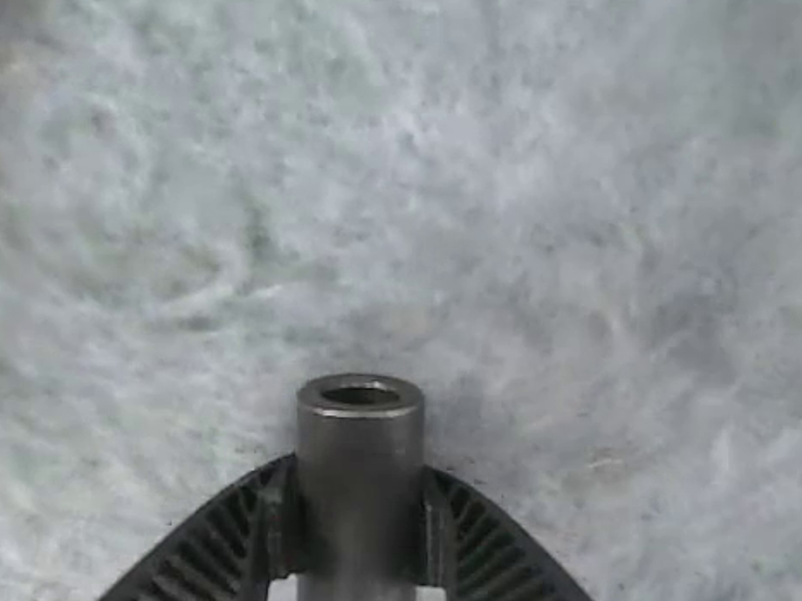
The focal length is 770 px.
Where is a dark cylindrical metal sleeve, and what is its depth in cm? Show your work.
Pixel: (359, 421)
Edges: (304, 504), (419, 504)
Size in the image = 419 - 304 = 115 px
Actual size: about 1.7 cm
Depth = focal length * actual size / size in the image = 770 * 1.7 / 115 = 11.4 cm
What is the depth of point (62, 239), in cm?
12.2
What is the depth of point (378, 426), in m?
0.110
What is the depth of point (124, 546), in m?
0.133
